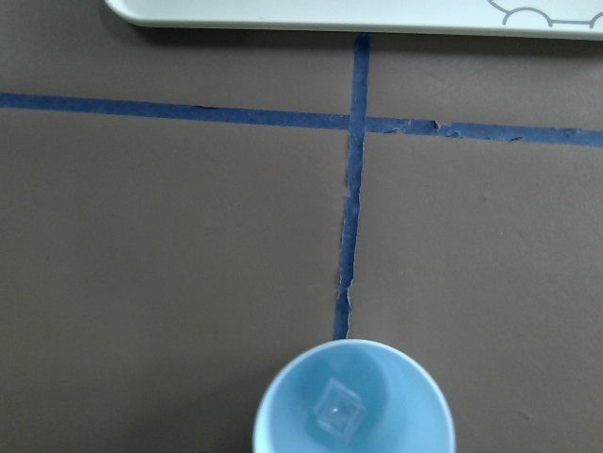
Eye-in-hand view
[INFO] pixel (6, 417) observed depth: 25.7 centimeters
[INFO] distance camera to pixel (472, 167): 26.6 centimeters
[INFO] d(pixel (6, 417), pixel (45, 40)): 24.2 centimeters
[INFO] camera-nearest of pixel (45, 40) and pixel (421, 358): pixel (421, 358)
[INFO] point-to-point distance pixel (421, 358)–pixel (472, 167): 11.8 centimeters
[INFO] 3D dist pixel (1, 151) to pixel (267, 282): 19.4 centimeters
